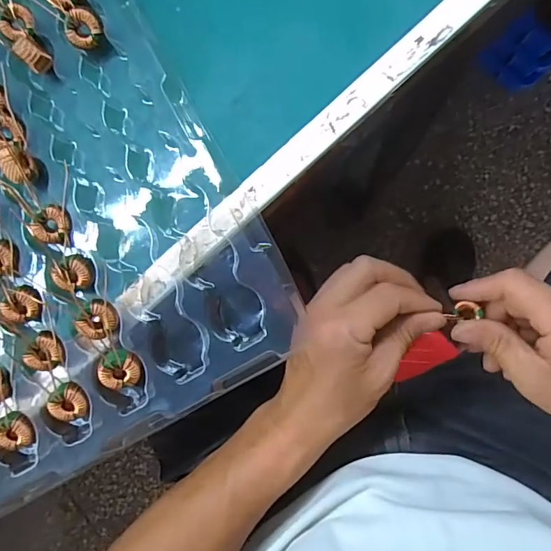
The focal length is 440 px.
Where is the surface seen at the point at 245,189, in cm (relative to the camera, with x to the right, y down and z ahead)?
(-1.7, -5.0, 25.4)

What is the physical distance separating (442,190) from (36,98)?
0.825m

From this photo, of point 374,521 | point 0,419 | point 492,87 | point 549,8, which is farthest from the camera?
point 492,87

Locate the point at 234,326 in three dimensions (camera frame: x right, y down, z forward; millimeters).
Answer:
(-23, 29, 249)

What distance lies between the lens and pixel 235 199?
254mm

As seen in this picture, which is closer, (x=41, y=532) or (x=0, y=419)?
(x=0, y=419)

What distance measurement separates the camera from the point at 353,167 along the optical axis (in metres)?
0.907

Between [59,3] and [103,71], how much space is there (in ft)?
0.144

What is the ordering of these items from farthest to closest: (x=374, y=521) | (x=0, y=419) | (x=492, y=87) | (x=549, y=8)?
(x=492, y=87)
(x=549, y=8)
(x=374, y=521)
(x=0, y=419)

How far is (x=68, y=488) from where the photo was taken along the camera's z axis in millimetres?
1040

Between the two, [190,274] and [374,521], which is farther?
[374,521]

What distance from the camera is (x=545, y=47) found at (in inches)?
28.70

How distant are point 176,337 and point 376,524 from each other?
17.1cm

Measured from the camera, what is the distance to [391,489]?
29.7cm

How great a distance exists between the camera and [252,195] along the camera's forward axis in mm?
254

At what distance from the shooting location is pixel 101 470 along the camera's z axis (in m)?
1.021

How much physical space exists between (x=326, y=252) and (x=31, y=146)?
725 millimetres

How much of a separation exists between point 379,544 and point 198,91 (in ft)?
0.956

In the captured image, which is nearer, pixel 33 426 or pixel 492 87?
pixel 33 426

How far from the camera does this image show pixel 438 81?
0.895 m

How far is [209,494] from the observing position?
289 mm

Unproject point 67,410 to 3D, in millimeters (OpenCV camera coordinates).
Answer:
(-118, 76, 251)

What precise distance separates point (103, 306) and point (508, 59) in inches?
35.62
